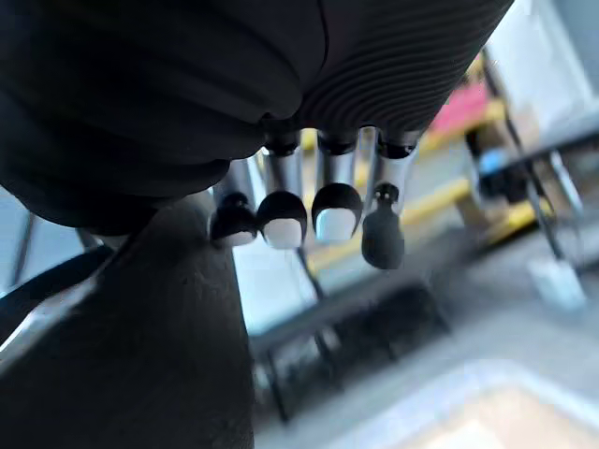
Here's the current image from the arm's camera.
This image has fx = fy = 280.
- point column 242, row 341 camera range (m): 0.105
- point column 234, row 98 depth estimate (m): 0.061
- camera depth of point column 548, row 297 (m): 1.088
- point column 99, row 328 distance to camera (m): 0.061
